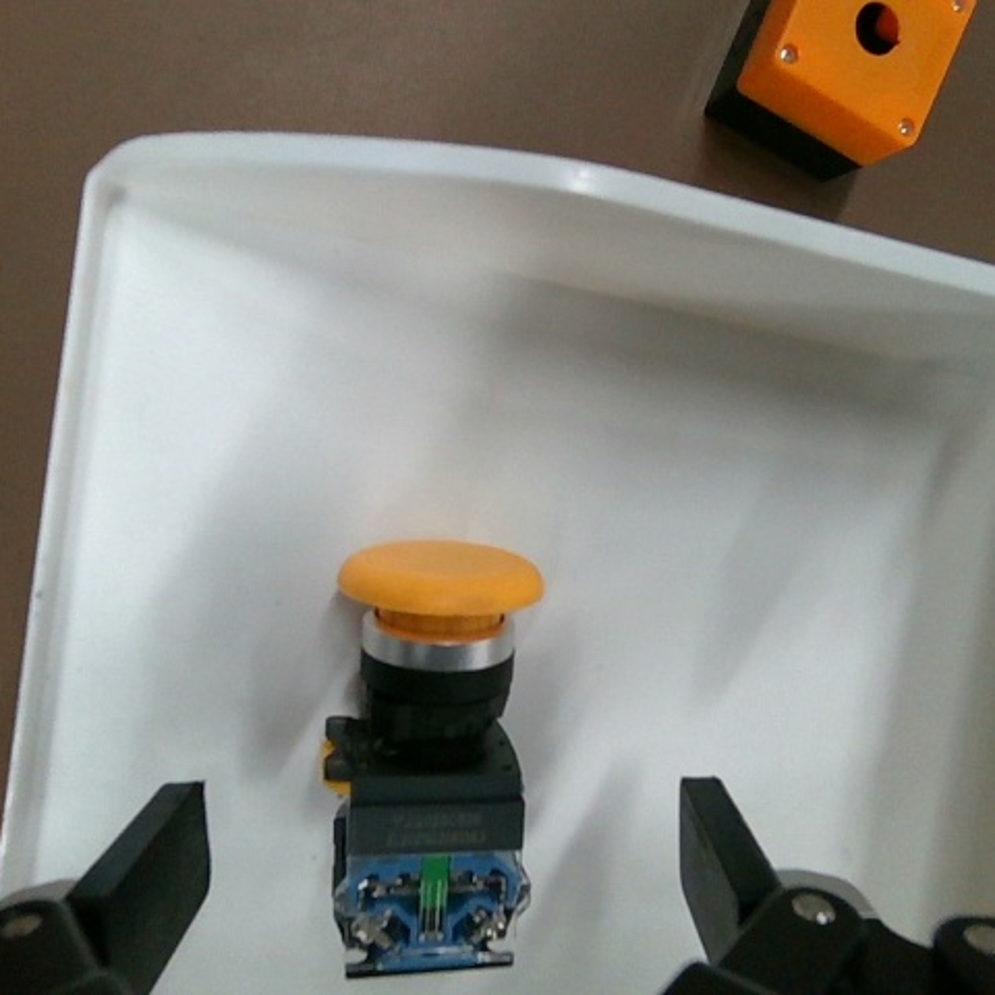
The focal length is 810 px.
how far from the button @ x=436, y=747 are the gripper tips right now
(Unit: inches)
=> The gap is 0.8 in.
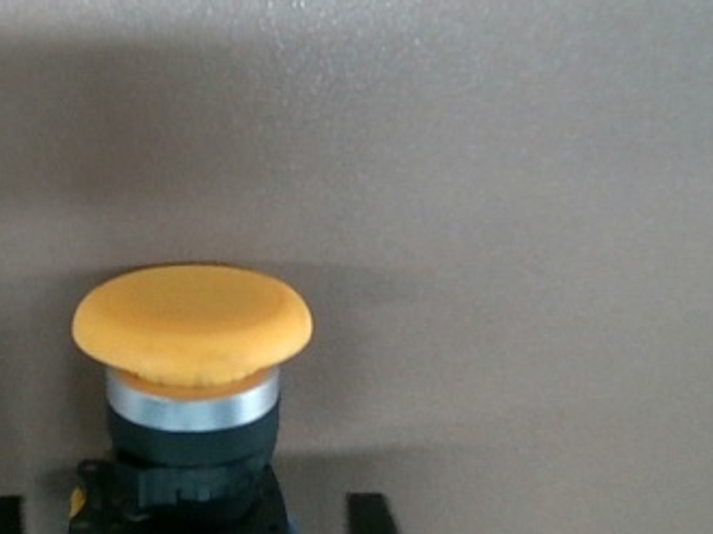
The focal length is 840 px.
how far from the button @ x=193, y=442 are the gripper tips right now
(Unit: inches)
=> The gap is 1.7 in.
